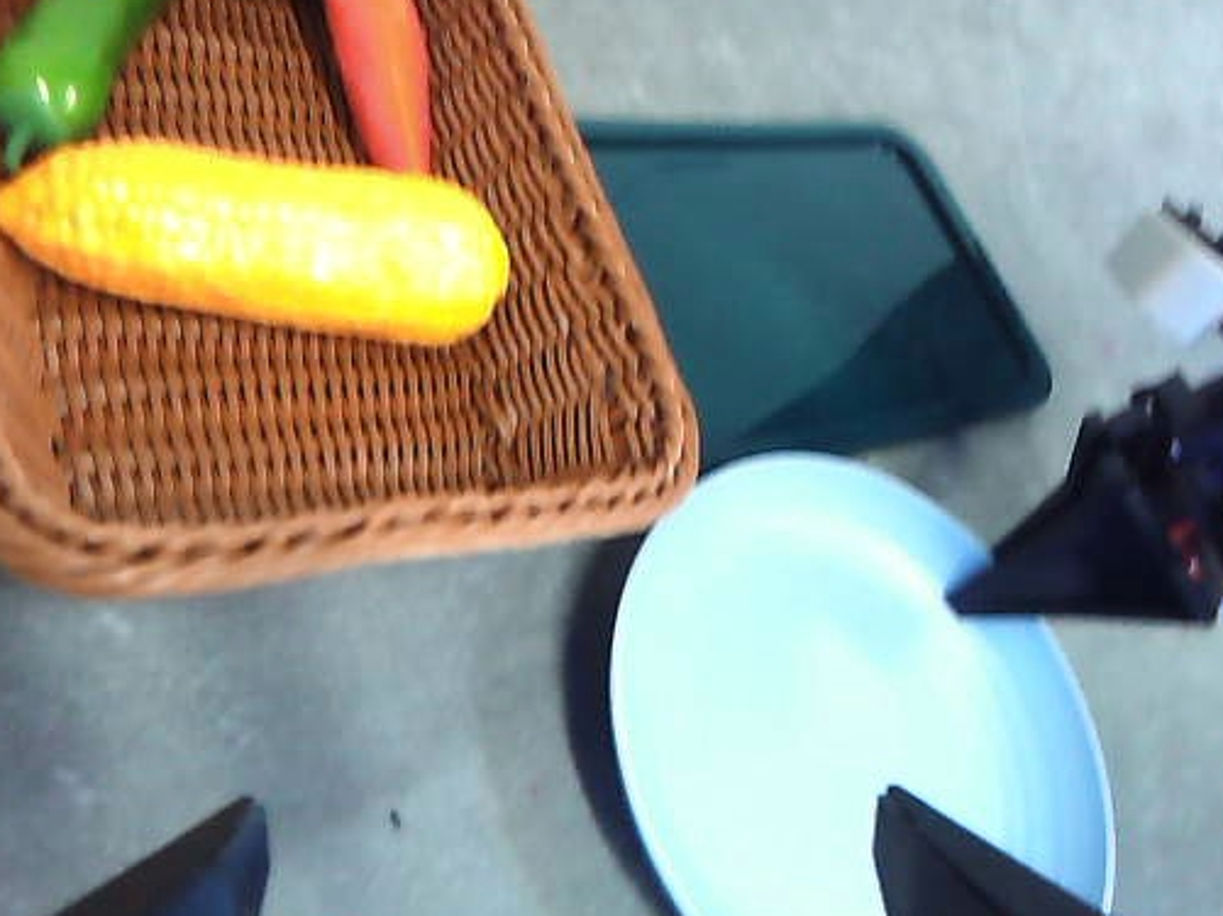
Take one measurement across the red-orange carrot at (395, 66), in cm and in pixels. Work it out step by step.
True size ≈ 3.0 cm
Edges: (342, 76), (429, 60)
Size in the image = √((429 − 342)² + (76 − 60)²) = 88 px
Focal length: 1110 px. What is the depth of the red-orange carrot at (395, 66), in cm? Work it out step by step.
Distance = focal length × true size / size in the image = 1110 × 3.0 / 88 = 37.8 cm
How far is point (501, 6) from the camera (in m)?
0.376
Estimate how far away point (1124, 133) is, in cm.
69.8
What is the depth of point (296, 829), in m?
0.293
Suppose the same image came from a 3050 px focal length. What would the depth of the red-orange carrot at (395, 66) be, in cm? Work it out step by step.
Distance = focal length × true size / size in the image = 3050 × 3.0 / 88 = 104.0 cm
